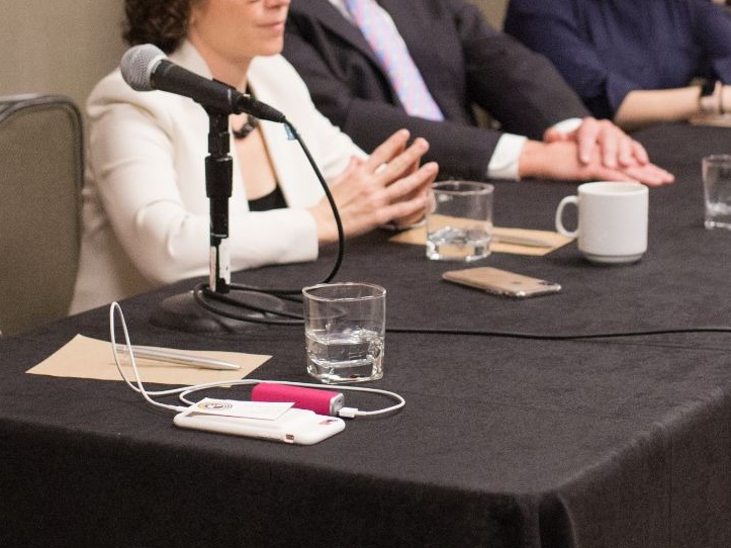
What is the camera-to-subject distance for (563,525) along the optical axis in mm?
1641

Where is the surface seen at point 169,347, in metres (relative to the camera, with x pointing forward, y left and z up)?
(2.16, 0.21, -0.08)

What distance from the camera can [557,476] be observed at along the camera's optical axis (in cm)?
168

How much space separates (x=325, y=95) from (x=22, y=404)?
5.33 feet

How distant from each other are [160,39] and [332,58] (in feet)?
2.70

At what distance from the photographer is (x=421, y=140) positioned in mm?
2716

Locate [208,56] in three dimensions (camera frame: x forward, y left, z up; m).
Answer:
(2.79, 0.22, 0.30)

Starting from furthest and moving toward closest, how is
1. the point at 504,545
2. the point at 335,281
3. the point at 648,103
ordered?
the point at 648,103 → the point at 335,281 → the point at 504,545

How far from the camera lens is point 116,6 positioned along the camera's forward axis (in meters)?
4.33

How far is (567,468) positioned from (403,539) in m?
0.15

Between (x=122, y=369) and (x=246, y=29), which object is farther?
(x=246, y=29)

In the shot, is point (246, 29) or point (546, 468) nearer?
point (546, 468)

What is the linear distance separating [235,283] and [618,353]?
22.0 inches

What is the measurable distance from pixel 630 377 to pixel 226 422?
414 mm

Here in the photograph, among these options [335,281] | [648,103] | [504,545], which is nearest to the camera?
[504,545]

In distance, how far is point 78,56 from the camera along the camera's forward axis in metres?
4.26

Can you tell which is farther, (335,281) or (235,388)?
(335,281)

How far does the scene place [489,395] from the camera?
194 centimetres

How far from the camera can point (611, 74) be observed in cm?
415

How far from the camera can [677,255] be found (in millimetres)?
2565

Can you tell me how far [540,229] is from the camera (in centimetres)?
276

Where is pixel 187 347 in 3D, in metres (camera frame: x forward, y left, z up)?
(2.17, 0.19, -0.08)

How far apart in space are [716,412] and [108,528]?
58 centimetres
